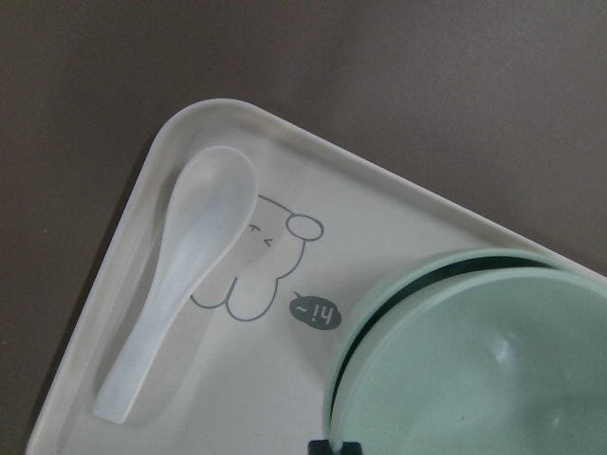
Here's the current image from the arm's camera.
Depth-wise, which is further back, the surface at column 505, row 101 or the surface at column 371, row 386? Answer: The surface at column 505, row 101 is further away.
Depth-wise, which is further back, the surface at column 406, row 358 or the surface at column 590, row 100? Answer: The surface at column 590, row 100 is further away.
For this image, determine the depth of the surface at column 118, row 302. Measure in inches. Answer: That's 8.4 in.
